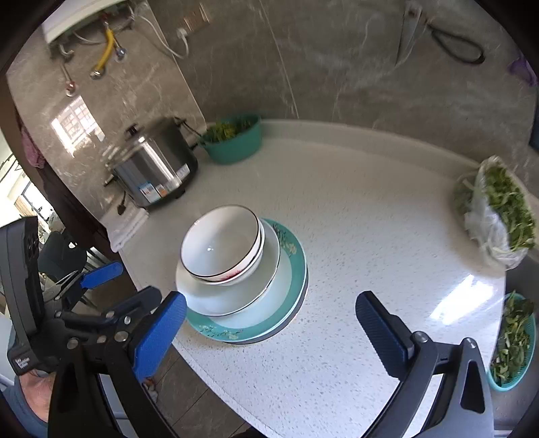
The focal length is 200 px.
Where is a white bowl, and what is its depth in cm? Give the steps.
Pixel: (219, 245)
Edges: (194, 276), (249, 210)
Span in the image = √((249 − 194)² + (276 − 210)²) = 86 px
Physical span ≈ 11.3 cm
Distance = focal length × physical span / span in the image = 200 × 11.3 / 86 = 26.3 cm
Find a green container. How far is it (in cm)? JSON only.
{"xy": [234, 149], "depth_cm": 51.6}
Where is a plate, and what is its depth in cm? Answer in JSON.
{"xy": [210, 300], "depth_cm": 24.3}
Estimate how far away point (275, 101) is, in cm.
48.8
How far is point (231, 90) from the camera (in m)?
0.528
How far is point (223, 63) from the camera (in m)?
0.450
